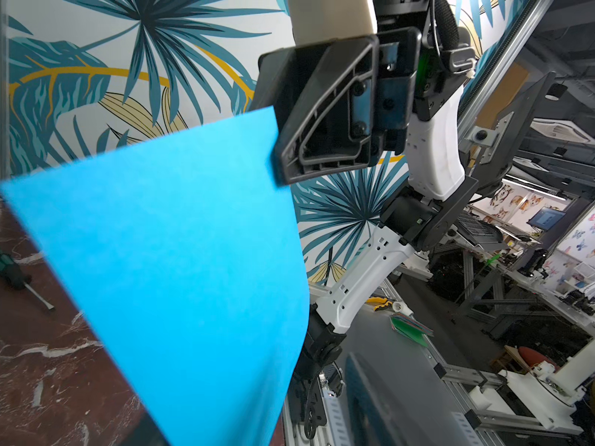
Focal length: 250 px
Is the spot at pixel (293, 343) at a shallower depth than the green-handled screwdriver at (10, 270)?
Yes.

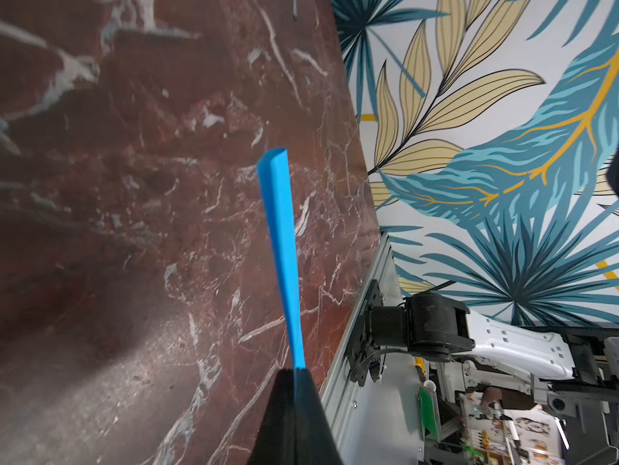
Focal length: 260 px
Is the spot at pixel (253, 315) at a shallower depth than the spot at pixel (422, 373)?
Yes.

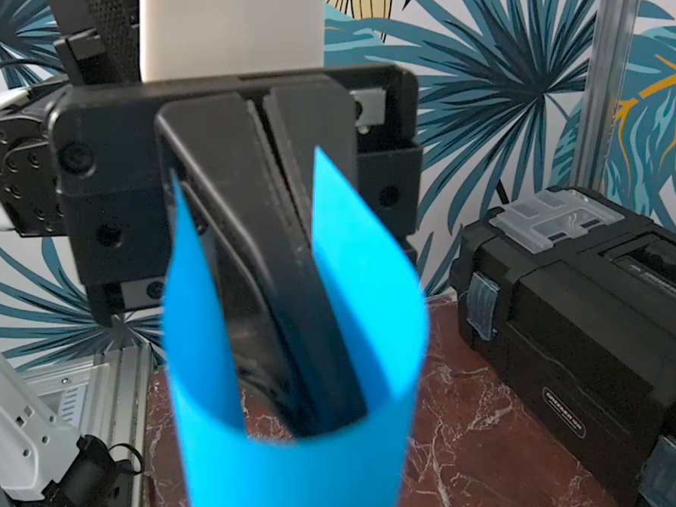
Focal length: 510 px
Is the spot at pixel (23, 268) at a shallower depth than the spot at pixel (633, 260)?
No.

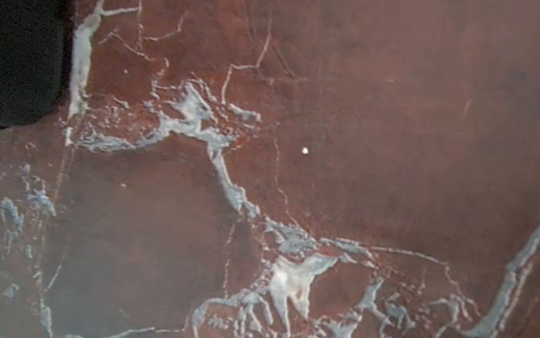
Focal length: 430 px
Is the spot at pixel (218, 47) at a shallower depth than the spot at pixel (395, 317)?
No.

